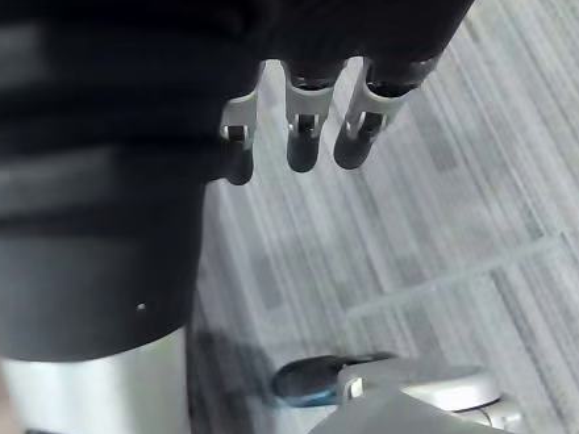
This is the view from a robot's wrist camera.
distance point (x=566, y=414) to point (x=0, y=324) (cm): 66.1
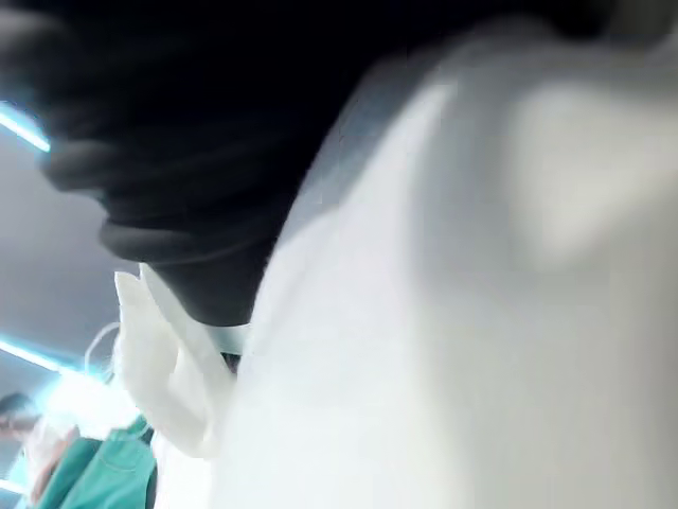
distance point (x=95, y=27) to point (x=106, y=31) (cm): 0.2
